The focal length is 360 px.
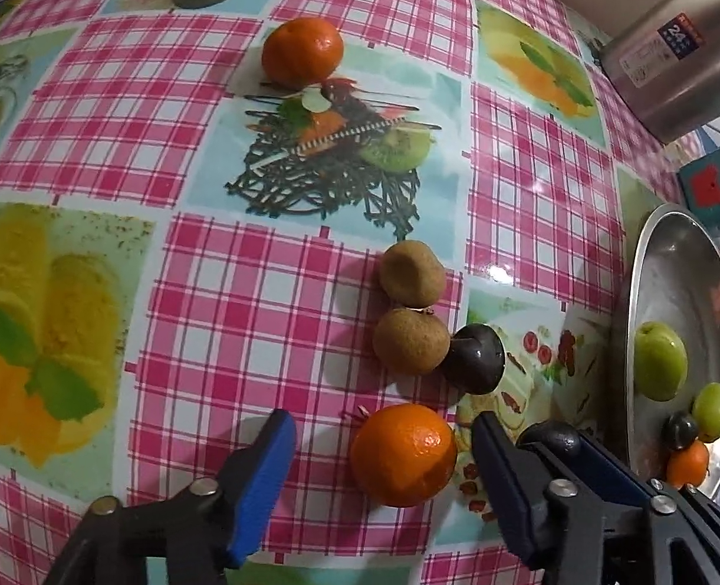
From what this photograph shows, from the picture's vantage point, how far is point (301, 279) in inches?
5.35

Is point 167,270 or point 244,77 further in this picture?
point 244,77

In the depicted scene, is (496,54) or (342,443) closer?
(342,443)

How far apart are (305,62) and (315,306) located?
105mm

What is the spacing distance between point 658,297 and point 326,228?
0.770 ft

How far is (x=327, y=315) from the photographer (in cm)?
13.6

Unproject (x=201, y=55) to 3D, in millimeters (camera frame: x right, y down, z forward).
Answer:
(-82, -123, 144)

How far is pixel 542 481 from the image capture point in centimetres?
7.4

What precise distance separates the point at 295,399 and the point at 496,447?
72 millimetres

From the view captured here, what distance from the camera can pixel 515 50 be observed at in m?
0.20

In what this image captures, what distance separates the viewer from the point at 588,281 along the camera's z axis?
17.5 cm

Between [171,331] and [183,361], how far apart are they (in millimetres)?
12

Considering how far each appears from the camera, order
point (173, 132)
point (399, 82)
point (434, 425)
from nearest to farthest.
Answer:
point (434, 425) → point (173, 132) → point (399, 82)

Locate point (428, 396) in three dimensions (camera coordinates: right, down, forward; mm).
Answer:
(28, 42, 139)

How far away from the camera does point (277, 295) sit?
0.435 ft

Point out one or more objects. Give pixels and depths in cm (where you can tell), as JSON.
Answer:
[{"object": "tablecloth", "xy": [98, 100]}, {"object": "tangerine", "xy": [403, 455], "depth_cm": 10.1}]

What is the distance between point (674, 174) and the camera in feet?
0.81

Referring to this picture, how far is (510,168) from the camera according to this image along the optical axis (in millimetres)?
174
